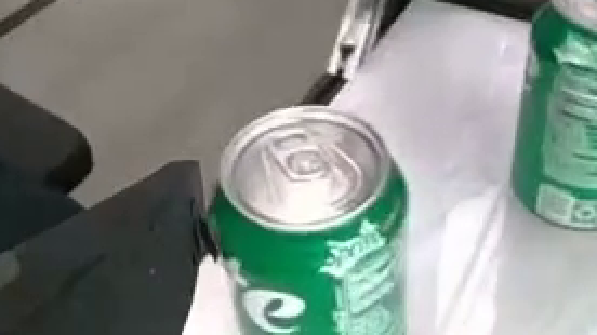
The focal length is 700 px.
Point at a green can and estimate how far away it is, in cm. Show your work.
Pixel: (308, 208)
Edge pixels: (225, 264), (402, 267)
Apparent size = √((402 − 225)² + (267 − 264)²) = 177 px
Actual size ≈ 5.8 cm
Depth = focal length × actual size / apparent size = 700 × 5.8 / 177 = 22.9 cm
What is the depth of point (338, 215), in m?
0.21
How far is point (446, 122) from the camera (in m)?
0.42
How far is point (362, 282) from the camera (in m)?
0.23
